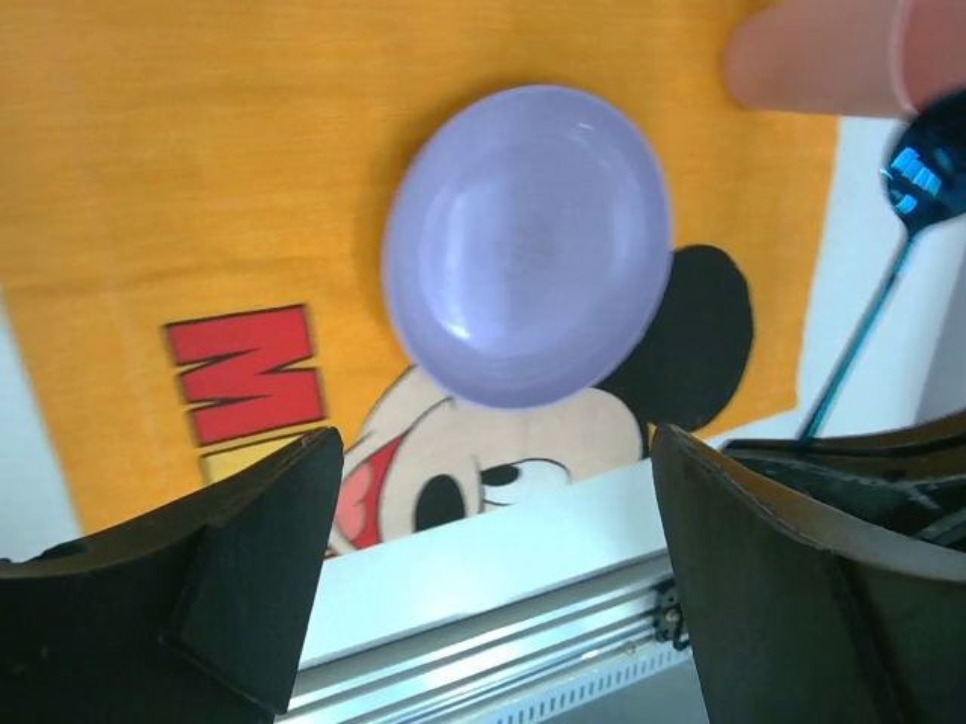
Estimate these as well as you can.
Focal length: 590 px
If you covered the right half of this photo with your hand, would most of the placemat near (x=209, y=151) still be visible?
(A) no (B) yes
Answer:
B
For a person standing where the camera is and facing the same way, which hand, right or left, is nearer to the blue spoon near (x=924, y=174)?
(A) left (B) right
Answer:
B
